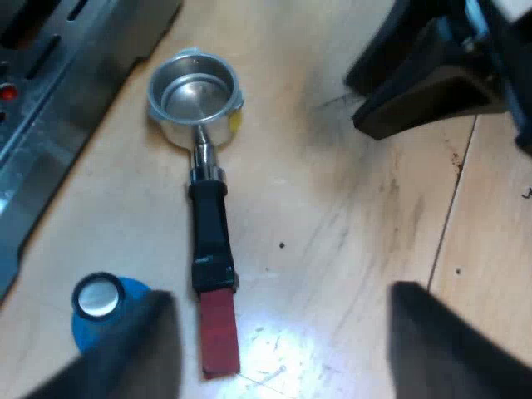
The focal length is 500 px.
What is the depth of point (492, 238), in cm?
35.8
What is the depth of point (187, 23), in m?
0.399
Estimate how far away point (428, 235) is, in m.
0.353
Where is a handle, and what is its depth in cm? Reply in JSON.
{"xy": [213, 268], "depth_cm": 29.8}
